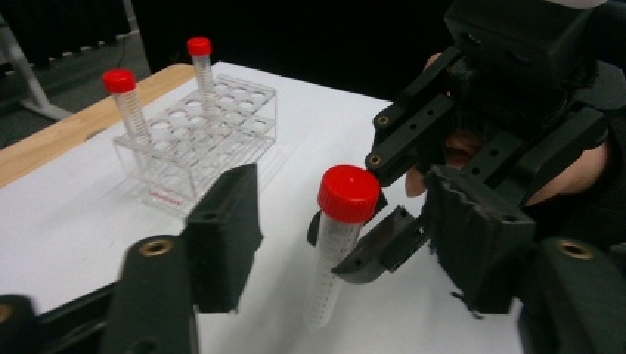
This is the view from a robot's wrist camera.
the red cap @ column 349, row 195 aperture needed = 2.0 cm
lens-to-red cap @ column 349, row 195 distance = 11.0 cm
